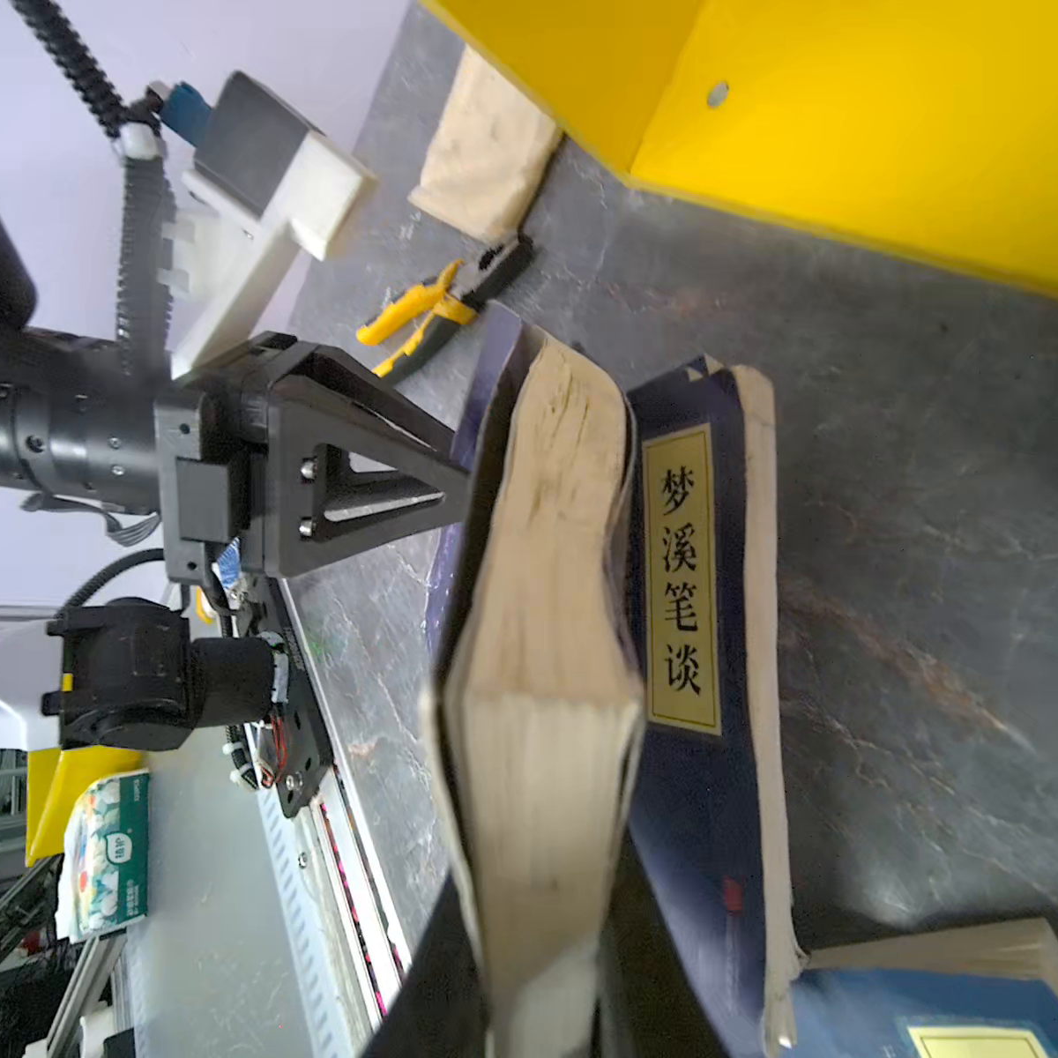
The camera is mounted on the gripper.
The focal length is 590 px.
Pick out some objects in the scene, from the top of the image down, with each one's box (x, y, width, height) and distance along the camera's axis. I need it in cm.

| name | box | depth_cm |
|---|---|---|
| beige cloth | [409, 48, 152, 195] | 36.4 |
| yellow black pliers | [356, 235, 177, 148] | 36.1 |
| green white tissue pack | [56, 770, 94, 171] | 62.3 |

